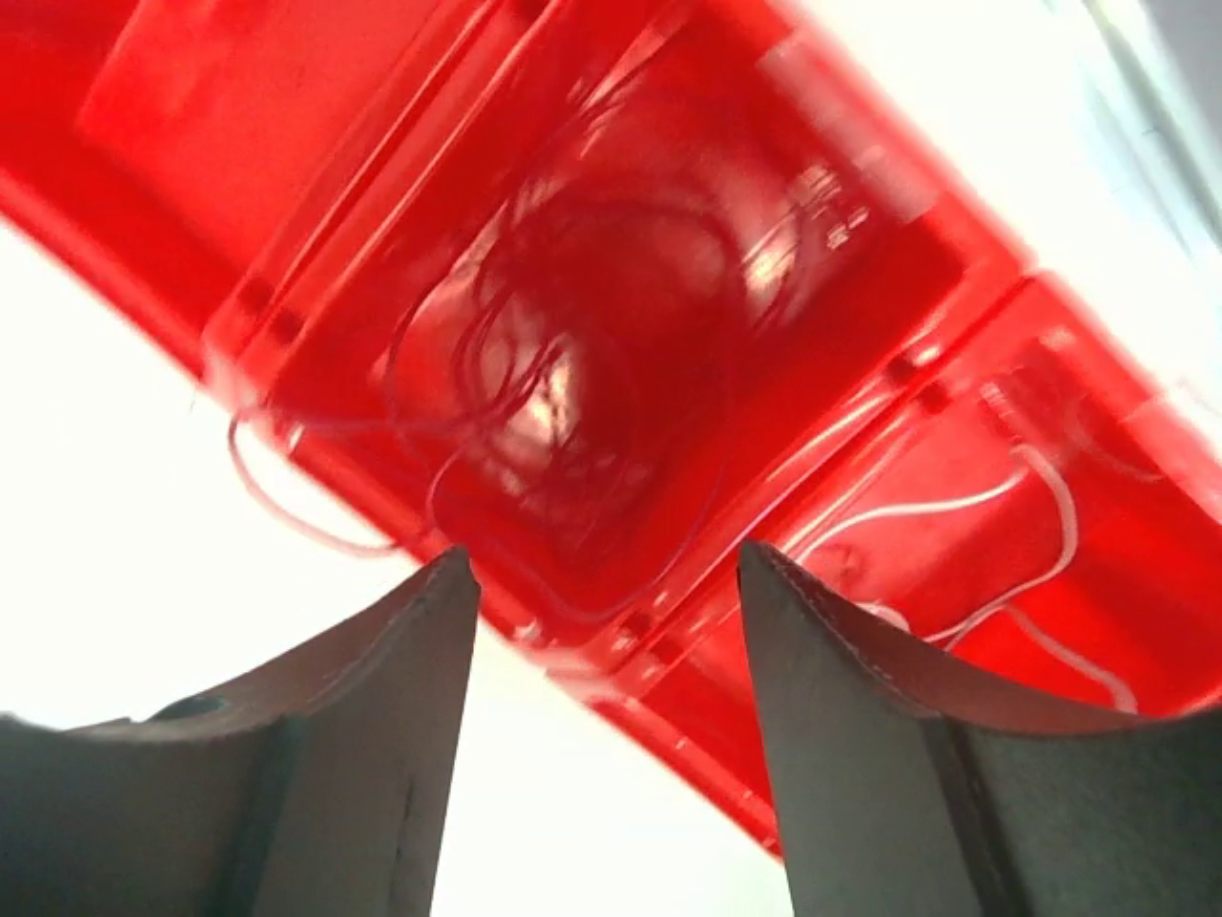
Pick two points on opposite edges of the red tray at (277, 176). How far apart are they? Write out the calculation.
Actual span ≈ 16.2 cm
Edges: (456, 539), (849, 65)
Apparent span = sqrt((849 - 456)^2 + (539 - 65)^2) = 616 px
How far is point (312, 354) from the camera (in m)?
0.185
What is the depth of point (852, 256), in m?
0.221
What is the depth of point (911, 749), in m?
0.066
